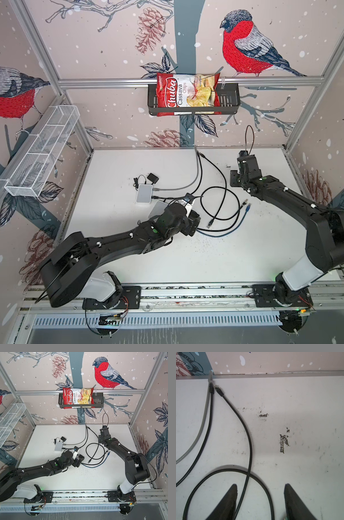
In the comparison between the back wall at [223, 363] and the spot at pixel [242, 410], the closer to the camera is the spot at pixel [242, 410].
Of the two, the spot at pixel [288, 508] and the spot at pixel [242, 474], the one nearest the camera is the spot at pixel [288, 508].
The spot at pixel [242, 428] appears at a camera distance of 263 millimetres.
The distance from the camera to the spot at pixel [249, 481] is 219 millimetres.
